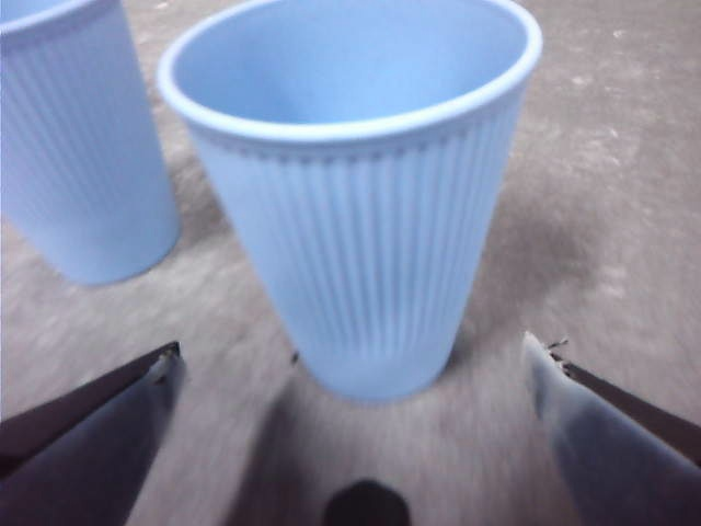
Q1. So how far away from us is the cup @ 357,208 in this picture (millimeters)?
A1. 92

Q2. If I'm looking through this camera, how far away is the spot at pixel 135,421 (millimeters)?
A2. 105

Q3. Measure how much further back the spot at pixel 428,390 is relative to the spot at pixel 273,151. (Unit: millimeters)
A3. 80

